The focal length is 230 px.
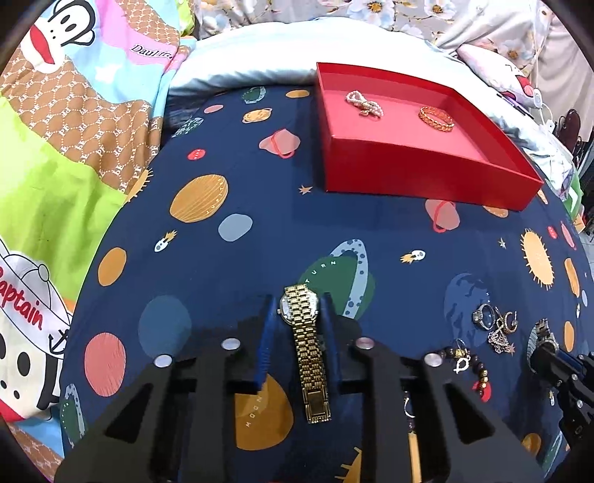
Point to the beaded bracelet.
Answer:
[468,363]

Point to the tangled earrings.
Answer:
(499, 328)

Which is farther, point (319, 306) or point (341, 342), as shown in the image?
point (319, 306)

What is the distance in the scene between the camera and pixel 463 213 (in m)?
0.162

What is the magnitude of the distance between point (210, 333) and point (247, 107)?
280mm

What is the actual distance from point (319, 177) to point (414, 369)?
0.512 feet

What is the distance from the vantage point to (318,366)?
0.342 feet

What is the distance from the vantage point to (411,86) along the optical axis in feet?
0.888

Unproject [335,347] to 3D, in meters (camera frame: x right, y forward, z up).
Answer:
(0.014, 0.079, -0.040)

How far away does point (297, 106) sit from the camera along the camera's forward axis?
10.38 inches

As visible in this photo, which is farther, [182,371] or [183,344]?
[183,344]

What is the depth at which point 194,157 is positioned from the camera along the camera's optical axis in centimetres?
20.8

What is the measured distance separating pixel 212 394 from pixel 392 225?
0.495 ft

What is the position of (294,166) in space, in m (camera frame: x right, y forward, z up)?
(-0.003, 0.191, 0.065)

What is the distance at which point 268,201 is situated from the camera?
6.67 inches

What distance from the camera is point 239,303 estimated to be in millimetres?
127

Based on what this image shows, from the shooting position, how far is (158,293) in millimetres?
129

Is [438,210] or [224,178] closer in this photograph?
[438,210]

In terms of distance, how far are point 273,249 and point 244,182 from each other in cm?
7.0
